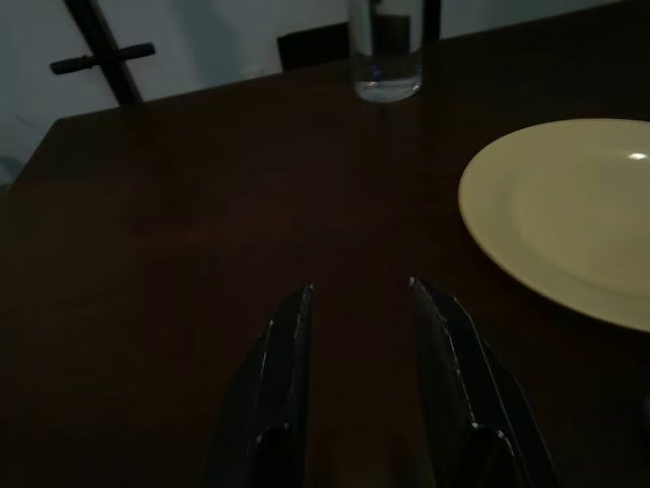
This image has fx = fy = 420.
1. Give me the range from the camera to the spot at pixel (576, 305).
It's 20.9cm away.
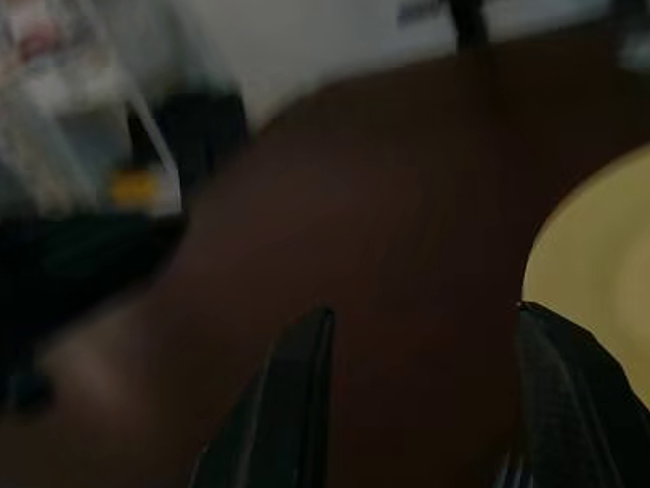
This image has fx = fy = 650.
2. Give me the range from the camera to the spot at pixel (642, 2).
It's 41.7cm away.
